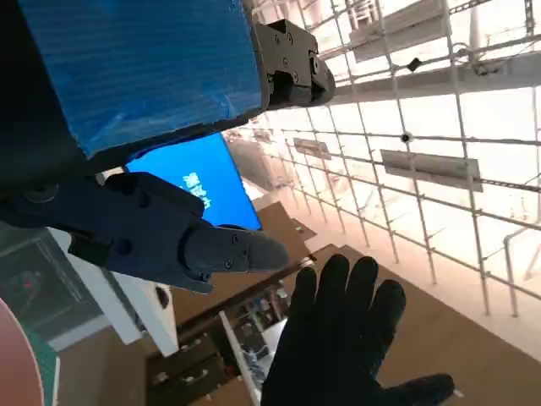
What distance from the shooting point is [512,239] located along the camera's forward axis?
2.641m

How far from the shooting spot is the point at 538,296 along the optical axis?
8.246 feet

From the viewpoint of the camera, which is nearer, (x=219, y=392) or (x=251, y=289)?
(x=219, y=392)

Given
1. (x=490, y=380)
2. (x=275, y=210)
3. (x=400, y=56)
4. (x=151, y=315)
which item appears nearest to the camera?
(x=151, y=315)

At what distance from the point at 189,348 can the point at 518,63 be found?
3.137 meters

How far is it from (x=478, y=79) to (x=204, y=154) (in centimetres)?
208.6

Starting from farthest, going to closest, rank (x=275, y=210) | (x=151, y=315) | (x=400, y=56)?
(x=275, y=210) > (x=400, y=56) > (x=151, y=315)

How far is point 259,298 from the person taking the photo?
11.136ft

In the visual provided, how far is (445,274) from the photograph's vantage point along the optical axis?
10.472 ft

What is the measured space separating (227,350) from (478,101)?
280.4 cm

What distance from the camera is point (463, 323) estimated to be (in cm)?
248.4

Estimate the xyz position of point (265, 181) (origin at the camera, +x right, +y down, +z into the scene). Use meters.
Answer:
(-0.076, -0.408, 5.724)

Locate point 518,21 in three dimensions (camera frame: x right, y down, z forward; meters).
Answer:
(1.474, -1.086, 1.947)

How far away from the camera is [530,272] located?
8.397ft

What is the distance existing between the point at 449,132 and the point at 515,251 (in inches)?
43.21

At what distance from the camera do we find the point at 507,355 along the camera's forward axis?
2.181 m

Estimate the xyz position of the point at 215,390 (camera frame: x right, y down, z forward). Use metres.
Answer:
(-0.412, 1.406, 2.499)

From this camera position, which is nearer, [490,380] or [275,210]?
[490,380]

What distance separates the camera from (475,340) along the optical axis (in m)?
2.334

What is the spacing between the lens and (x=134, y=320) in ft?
3.581

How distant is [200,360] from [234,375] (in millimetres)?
308

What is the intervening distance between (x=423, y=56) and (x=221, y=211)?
2.293 m

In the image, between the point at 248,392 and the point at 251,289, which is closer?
the point at 248,392
